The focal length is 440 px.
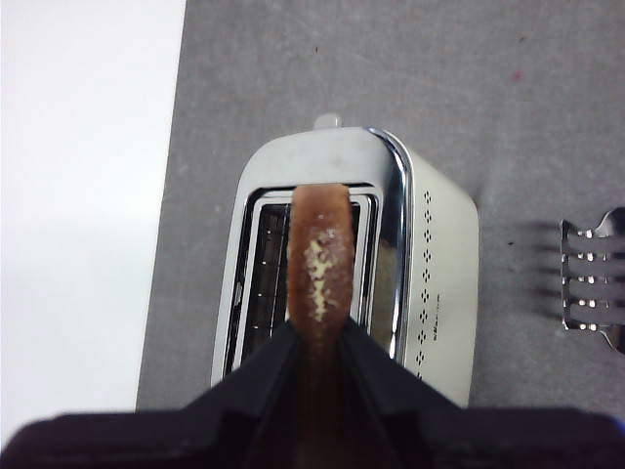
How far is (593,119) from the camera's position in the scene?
1.253 ft

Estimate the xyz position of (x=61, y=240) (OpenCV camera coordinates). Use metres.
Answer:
(-0.337, 0.008, 0.581)

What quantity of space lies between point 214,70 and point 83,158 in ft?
0.760

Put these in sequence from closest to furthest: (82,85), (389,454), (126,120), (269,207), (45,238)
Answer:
(389,454), (269,207), (45,238), (82,85), (126,120)

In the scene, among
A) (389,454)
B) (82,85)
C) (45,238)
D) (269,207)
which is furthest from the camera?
(82,85)

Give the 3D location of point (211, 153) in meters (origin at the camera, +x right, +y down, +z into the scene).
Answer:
(-0.161, -0.121, 0.659)

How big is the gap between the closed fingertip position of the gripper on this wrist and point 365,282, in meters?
0.150

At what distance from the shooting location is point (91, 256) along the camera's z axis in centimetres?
61.2

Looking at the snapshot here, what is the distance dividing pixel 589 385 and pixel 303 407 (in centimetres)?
34.1

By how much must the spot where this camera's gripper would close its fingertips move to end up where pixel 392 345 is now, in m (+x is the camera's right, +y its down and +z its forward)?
(0.044, 0.040, 0.135)

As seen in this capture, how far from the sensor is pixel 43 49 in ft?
1.863

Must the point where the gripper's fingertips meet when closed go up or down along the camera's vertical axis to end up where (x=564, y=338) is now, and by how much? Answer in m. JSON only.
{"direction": "down", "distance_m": 0.059}

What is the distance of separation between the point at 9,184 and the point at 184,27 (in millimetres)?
385

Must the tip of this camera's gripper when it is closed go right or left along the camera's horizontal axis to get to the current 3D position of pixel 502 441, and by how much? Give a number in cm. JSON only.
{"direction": "right", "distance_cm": 2.2}

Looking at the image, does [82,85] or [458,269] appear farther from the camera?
[82,85]

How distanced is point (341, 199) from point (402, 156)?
18.4 cm

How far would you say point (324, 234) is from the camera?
0.105 m

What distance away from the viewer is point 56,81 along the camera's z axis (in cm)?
58.1

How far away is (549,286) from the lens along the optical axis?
384mm

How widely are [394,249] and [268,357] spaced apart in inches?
7.32

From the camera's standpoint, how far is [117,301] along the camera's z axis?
2.100ft

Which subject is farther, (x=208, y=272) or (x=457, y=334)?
(x=208, y=272)

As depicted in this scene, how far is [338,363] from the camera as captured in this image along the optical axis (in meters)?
0.111

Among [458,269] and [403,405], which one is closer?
[403,405]

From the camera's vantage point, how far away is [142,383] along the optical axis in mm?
676

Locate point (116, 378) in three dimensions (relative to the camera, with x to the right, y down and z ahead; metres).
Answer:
(-0.290, 0.205, 0.636)

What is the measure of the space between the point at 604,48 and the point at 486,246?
0.649 feet
